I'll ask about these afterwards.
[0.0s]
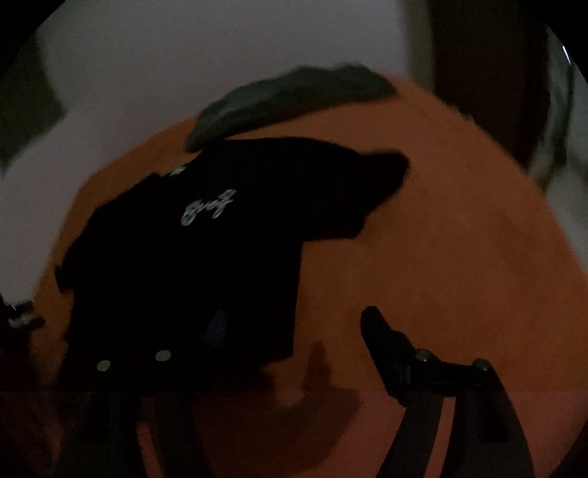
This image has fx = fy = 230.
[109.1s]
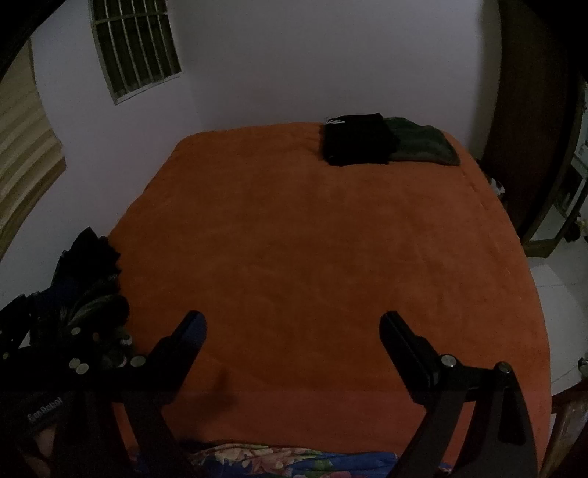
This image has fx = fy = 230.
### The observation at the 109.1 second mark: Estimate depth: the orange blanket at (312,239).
49.7cm.

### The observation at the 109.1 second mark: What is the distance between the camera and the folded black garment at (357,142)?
71.6cm.

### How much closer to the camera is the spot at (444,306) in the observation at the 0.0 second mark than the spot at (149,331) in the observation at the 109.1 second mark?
21.8cm.

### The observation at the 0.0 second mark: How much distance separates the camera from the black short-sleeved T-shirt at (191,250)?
25.0cm.

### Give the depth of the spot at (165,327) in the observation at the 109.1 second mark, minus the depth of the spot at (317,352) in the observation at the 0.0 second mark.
21.5cm.

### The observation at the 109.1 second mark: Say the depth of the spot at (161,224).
56.6cm.

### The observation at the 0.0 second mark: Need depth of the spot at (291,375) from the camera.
15.0cm.

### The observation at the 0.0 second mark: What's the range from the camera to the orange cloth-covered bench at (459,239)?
17.3cm.

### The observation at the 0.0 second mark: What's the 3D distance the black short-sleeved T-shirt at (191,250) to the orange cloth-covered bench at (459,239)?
29.1cm.

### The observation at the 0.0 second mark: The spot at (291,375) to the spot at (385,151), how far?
29.3cm.

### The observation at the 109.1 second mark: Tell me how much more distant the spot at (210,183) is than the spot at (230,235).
15.5cm.

